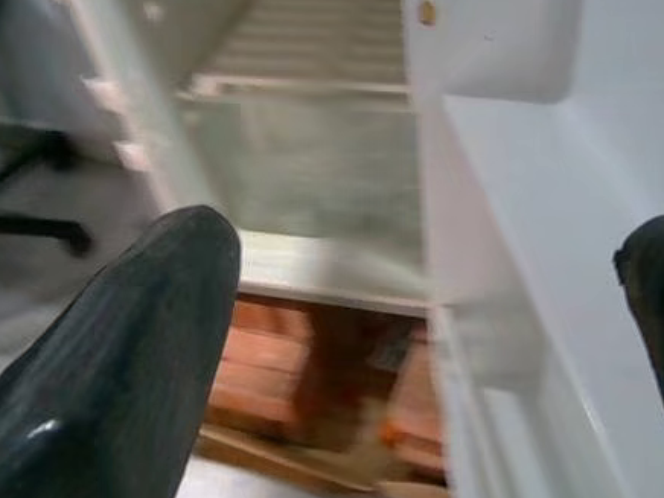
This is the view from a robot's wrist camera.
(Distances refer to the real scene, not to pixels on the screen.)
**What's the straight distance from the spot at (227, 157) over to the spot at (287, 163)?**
0.078 m

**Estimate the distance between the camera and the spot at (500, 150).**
0.325 m

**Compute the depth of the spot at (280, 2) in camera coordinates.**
0.788 m

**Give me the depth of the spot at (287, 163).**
0.747 m

